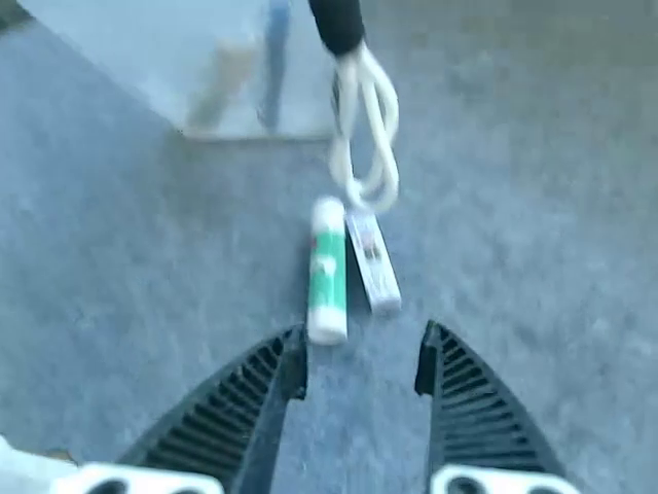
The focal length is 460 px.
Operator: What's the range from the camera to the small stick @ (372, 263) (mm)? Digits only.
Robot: 239
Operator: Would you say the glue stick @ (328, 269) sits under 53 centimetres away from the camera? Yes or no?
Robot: Yes
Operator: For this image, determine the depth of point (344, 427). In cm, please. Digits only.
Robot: 21.0
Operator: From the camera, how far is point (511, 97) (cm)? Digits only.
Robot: 31.4
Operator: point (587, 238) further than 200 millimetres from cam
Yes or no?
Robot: Yes
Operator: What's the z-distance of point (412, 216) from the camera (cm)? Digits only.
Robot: 26.9
